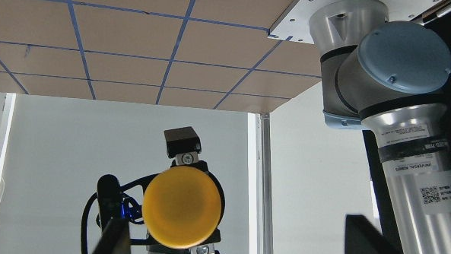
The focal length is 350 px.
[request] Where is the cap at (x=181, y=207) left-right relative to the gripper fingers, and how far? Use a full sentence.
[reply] The lateral offset of the cap at (x=181, y=207) from the gripper fingertips is 2.6 cm left.
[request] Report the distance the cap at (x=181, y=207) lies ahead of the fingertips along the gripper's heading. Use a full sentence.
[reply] For the fingertips to be even with the cap at (x=181, y=207), the arm must advance 2.3 cm.
